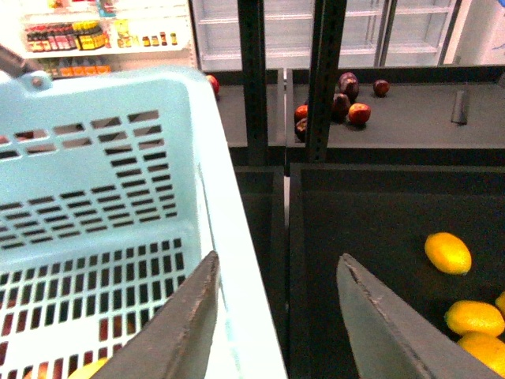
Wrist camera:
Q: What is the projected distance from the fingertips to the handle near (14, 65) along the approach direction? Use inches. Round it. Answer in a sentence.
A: Along where the gripper points, the separation between its tips and the handle near (14, 65) is 6in.
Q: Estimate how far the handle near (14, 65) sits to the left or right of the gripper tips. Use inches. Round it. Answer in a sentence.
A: Taken left-right from the claw, the handle near (14, 65) is located 7in left.
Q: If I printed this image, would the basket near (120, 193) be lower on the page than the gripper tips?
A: No.
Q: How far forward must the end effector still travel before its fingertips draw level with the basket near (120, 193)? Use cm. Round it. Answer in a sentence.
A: The forward offset of the basket near (120, 193) from the gripper's fingertips along the gripper's pointing direction is 21cm.
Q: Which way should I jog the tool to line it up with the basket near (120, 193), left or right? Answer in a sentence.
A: To grasp the basket near (120, 193), the jaws have to slide left.
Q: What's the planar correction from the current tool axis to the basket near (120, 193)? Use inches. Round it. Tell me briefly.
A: Move the gripper 6in left and 4in down.
